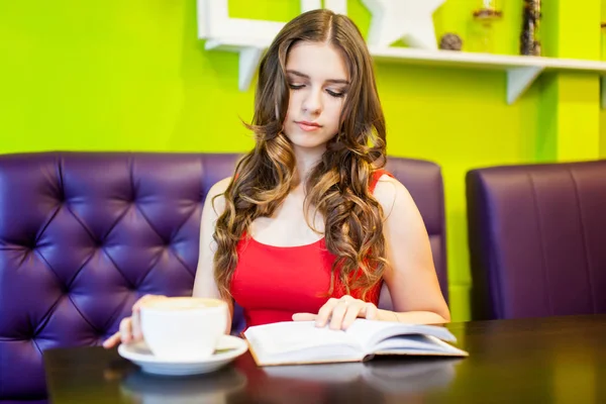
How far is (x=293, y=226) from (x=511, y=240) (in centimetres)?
82

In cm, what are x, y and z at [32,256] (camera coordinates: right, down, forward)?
(-70, 14, 198)

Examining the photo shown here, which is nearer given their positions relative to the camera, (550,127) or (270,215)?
(270,215)

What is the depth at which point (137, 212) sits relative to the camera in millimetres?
2066

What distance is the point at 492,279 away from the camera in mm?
2309

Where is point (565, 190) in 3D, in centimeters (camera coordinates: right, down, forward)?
(81, -4, 236)

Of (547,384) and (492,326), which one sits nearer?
(547,384)

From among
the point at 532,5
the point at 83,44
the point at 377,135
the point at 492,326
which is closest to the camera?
the point at 492,326

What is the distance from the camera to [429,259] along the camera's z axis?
71.6 inches

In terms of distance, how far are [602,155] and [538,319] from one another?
73.7 inches

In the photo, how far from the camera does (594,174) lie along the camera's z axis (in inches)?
94.8

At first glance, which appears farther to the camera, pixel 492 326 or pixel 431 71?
pixel 431 71

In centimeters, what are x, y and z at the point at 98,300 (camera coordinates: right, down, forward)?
(-54, 26, 202)

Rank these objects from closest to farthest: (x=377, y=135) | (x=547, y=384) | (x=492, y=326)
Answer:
(x=547, y=384) → (x=492, y=326) → (x=377, y=135)

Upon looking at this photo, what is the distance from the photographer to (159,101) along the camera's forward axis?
2.34m

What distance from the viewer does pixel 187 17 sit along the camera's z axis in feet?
7.72

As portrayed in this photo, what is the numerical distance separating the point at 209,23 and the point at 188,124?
0.32 metres

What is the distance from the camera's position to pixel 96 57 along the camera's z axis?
88.4 inches

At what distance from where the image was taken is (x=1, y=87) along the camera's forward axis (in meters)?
2.14

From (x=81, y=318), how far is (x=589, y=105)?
2041 millimetres

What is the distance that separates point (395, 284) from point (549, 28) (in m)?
1.54

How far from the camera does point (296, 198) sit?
183 centimetres

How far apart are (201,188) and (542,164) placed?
1.08 meters
